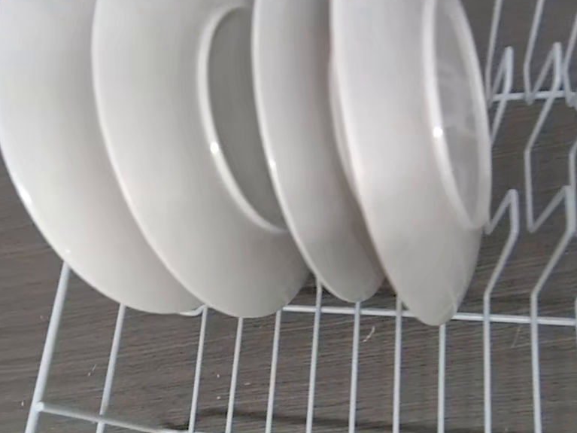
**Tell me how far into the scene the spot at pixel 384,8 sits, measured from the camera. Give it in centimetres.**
Around 22.4 cm

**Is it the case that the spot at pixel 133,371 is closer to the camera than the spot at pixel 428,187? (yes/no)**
No

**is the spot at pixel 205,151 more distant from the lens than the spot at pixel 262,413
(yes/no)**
No

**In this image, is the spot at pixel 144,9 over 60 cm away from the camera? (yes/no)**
No

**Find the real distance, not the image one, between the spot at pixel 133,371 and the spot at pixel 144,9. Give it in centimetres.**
Around 22.3 cm

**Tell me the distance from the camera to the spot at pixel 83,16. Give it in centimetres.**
Around 26.4 cm

